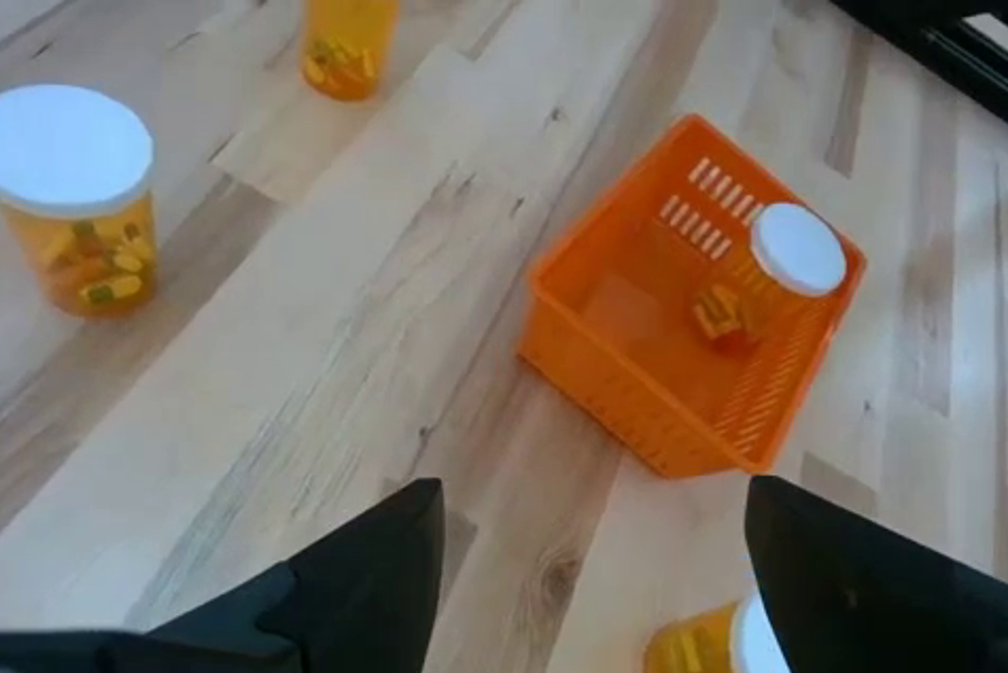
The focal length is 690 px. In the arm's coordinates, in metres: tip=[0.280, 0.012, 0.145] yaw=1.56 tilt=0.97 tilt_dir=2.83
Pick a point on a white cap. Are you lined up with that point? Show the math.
White cap: at (56, 139)
Spot straight below the gripper: (395, 667)
Error right in the image ≈ -0.127 m
Error up in the image ≈ 0.122 m
Image right, in the arm's axes = (cos(yaw), sin(yaw)) = (cos(1.56), sin(1.56)) = (0.011, 1.000)
Image up, in the arm's axes = (-sin(yaw), cos(yaw)) = (-1.000, 0.011)
Move = error right × image right + error up × image up = -0.127 × (0.011, 1.000) + 0.122 × (-1.000, 0.011) = (-0.123, -0.126) m
New position = tip + move = (0.280, 0.012) + (-0.123, -0.126) = (0.157, -0.114) m
Distance to move = √((-0.123)² + (-0.126)²) = 0.176 m
Lined up (within 0.02 m)? 0.176 ≥ 0.02, so no
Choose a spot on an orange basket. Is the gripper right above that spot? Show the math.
Orange basket: at (622, 306)
Spot straight below the gripper: (395, 667)
Error right in the image ≈ 0.090 m
Error up in the image ≈ 0.169 m
Image right, in the arm's axes = (cos(yaw), sin(yaw)) = (cos(1.56), sin(1.56)) = (0.011, 1.000)
Image up, in the arm's axes = (-sin(yaw), cos(yaw)) = (-1.000, 0.011)
Move = error right × image right + error up × image up = 0.090 × (0.011, 1.000) + 0.169 × (-1.000, 0.011) = (-0.168, 0.092) m
New position = tip + move = (0.280, 0.012) + (-0.168, 0.092) = (0.112, 0.104) m
Distance to move = √((-0.168)² + 0.092²) = 0.192 m
Lined up (within 0.02 m)? 0.192 ≥ 0.02, so no
